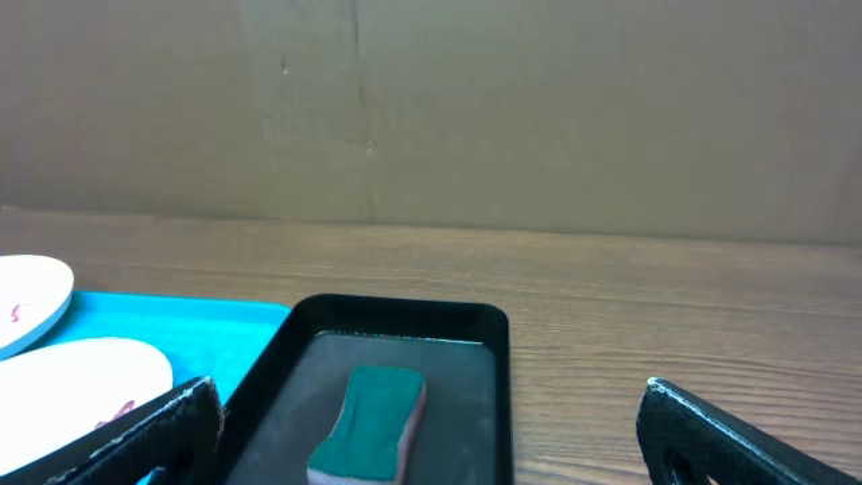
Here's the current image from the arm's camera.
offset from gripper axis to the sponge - 1.6 inches to the left, 6.0 inches down.
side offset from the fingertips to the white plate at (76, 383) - 11.2 inches to the left.
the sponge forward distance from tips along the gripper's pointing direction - 4.3 inches.
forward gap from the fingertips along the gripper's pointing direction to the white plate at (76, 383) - 7.7 inches.
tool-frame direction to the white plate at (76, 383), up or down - Down.
